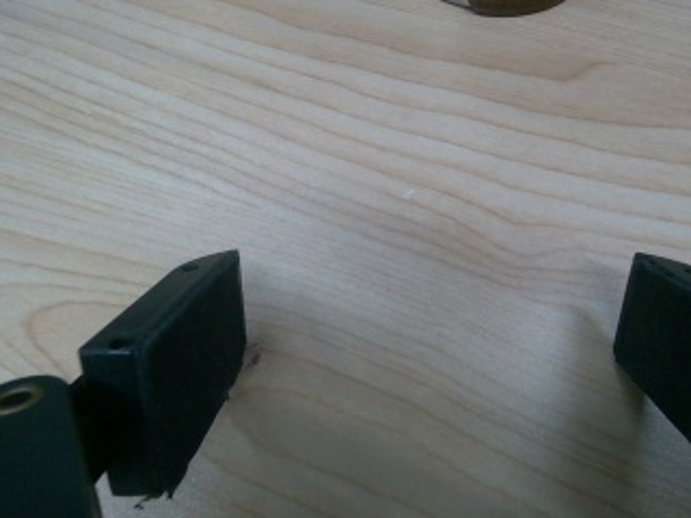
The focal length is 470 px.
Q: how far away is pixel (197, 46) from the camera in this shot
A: 15.2 centimeters, roughly.
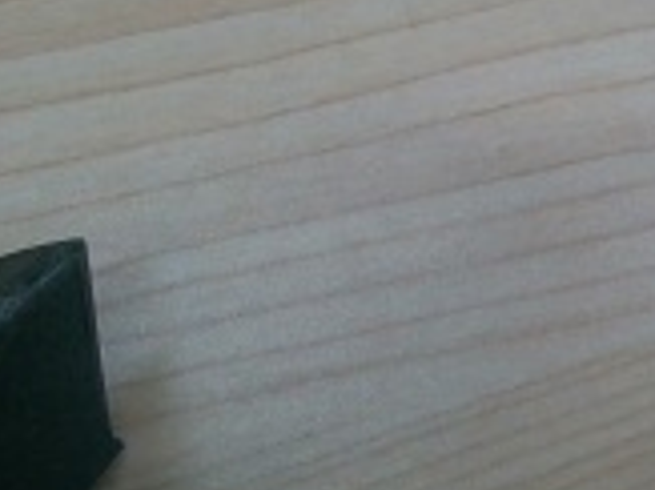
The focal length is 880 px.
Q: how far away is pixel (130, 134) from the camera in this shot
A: 11.6 centimeters, roughly.
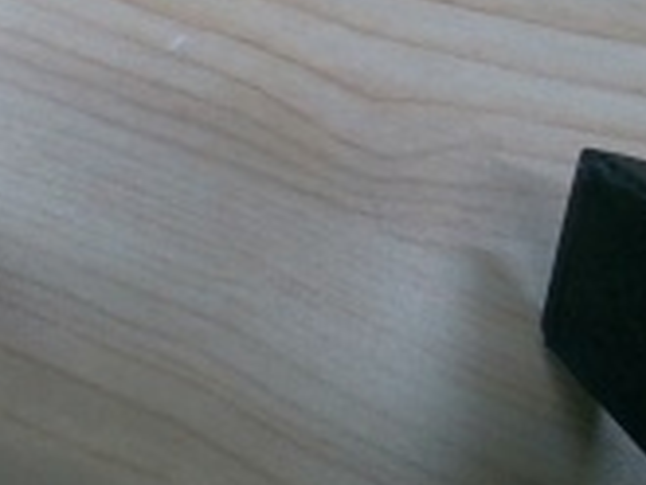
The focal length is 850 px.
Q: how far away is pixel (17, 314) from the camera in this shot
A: 9.8 centimeters, roughly.
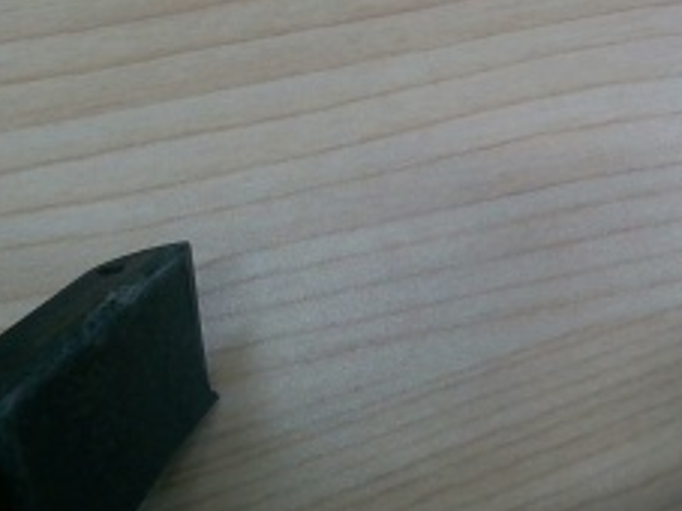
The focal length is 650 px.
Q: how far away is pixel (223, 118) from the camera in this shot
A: 12.1 centimeters, roughly.
